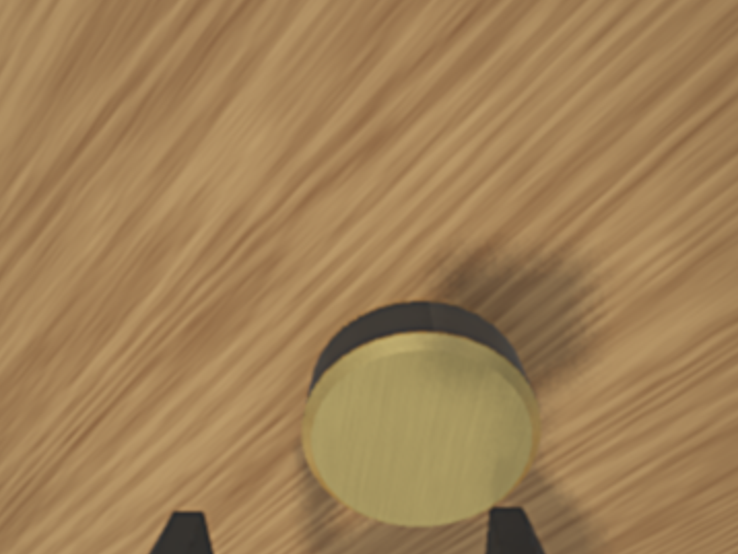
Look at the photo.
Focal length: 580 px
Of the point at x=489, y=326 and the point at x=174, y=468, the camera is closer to the point at x=489, y=326.
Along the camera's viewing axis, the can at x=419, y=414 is 0.19 metres out.
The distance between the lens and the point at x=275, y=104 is 0.19 metres.
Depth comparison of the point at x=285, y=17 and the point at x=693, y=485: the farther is the point at x=693, y=485.
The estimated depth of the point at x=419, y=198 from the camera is 0.20 metres.
